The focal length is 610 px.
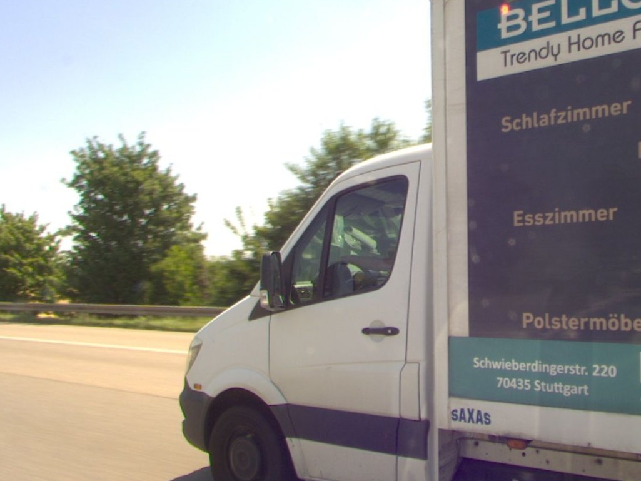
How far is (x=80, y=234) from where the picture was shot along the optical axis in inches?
1184

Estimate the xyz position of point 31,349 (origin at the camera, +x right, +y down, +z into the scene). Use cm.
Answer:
(-663, 250, 1560)

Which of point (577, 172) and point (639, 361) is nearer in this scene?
point (639, 361)

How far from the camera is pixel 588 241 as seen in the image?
2.58 meters

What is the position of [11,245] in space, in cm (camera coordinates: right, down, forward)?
(-1617, 36, 3613)

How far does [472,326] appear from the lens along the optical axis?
3.11m

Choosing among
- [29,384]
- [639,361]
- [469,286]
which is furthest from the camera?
[29,384]

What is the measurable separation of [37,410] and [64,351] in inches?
288

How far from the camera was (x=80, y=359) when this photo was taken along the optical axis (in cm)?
1335

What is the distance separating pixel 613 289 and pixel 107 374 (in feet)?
32.6

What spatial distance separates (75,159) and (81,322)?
8328 mm

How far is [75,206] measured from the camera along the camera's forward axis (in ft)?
98.5

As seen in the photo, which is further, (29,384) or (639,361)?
(29,384)

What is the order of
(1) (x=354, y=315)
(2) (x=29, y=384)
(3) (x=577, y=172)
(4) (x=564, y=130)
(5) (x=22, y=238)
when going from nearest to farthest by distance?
(3) (x=577, y=172)
(4) (x=564, y=130)
(1) (x=354, y=315)
(2) (x=29, y=384)
(5) (x=22, y=238)

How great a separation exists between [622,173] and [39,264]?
37.7m

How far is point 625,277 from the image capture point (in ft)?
8.07

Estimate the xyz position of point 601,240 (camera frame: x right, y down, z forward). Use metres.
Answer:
(1.23, 0.00, 2.54)

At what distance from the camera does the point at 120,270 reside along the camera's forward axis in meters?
28.8

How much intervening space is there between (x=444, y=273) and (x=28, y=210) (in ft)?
128

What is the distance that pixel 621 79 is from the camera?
2518mm

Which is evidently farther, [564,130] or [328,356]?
[328,356]

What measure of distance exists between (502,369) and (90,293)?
94.3ft

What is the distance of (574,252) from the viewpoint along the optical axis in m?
2.82
